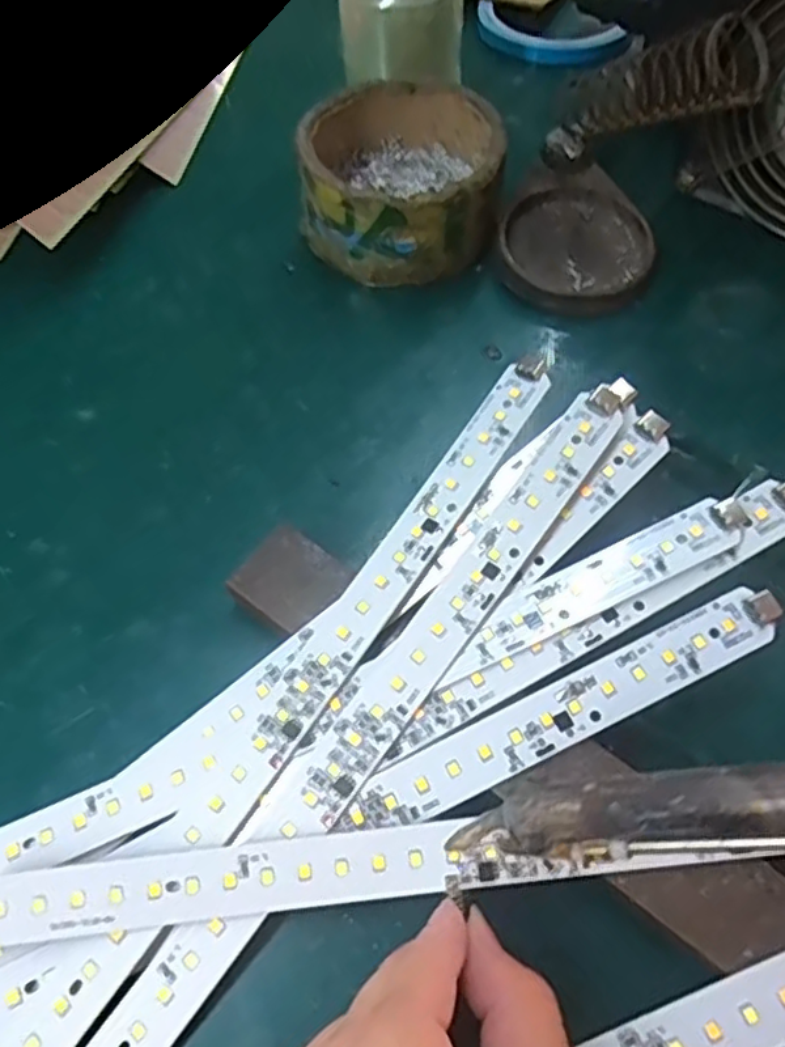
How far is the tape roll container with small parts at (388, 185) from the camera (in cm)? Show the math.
Edge pixels: (299, 183), (503, 183)
Actual size ~ 9.0 cm
Apparent size = 503 - 299 = 204 px
Focal length ~ 760 px
Depth = focal length * actual size / apparent size = 760 * 9.0 / 204 = 33.5 cm
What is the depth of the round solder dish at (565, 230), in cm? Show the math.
Edge pixels: (495, 244), (655, 244)
Actual size ~ 7.0 cm
Apparent size = 655 - 495 = 160 px
Depth = focal length * actual size / apparent size = 760 * 7.0 / 160 = 33.2 cm
